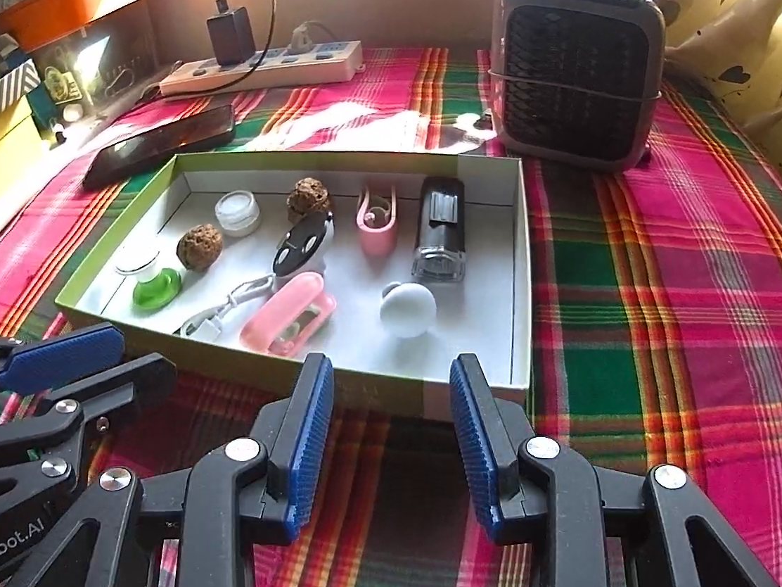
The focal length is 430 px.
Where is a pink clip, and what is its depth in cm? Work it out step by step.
Pixel: (290, 317)
Endpoints: (270, 298), (309, 337)
Size in pixels = √((309 - 270)² + (337 - 298)²) = 55 px
Actual size ≈ 2.5 cm
Depth = focal length × actual size / size in pixels = 430 × 2.5 / 55 = 19.5 cm
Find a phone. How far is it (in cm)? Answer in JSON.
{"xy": [208, 129], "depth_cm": 36.4}
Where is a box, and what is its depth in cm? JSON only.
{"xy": [482, 311], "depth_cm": 20.9}
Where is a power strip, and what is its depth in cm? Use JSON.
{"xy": [329, 62], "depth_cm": 42.7}
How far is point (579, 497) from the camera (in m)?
0.063
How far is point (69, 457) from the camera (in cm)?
7.9
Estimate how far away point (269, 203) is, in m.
0.285
